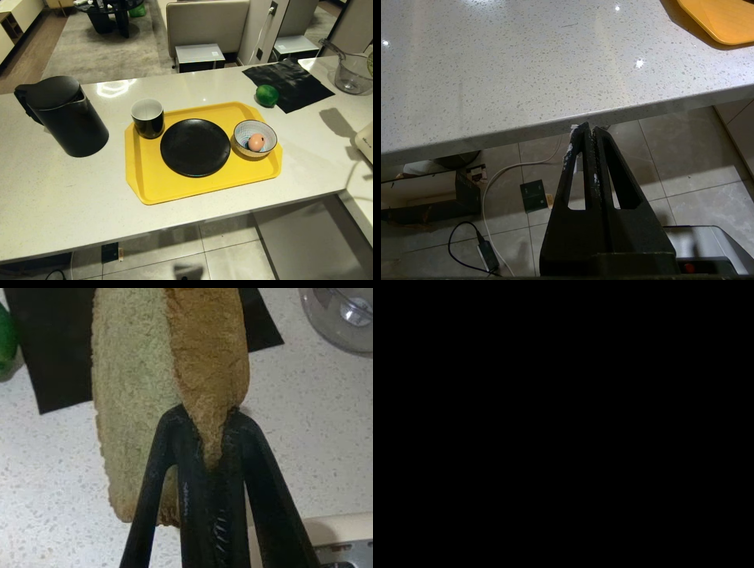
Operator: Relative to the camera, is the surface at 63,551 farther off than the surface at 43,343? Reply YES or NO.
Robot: NO
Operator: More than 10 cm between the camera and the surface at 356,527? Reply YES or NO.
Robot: YES
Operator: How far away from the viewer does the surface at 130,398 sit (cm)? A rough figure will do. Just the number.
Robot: 15
